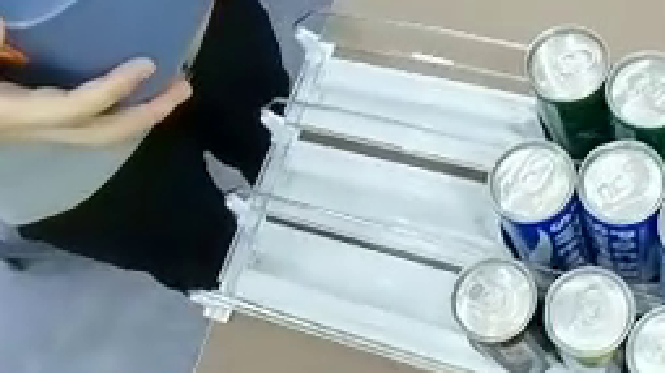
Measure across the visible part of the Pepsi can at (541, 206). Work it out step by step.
Physical size ≈ 4.5 cm
Opposite edges: (497, 212), (575, 202)
Size in the image = √((575 - 497)² + (212 - 202)²) = 79 px
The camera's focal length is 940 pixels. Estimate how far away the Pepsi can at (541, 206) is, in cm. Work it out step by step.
Depth = focal length × physical size / size in the image = 940 × 4.5 / 79 = 53.5 cm
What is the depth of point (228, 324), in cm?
71.8
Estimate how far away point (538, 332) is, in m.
0.563
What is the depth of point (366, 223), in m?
0.703
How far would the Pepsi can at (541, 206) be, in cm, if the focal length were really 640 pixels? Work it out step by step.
Depth = focal length × physical size / size in the image = 640 × 4.5 / 79 = 36.5 cm
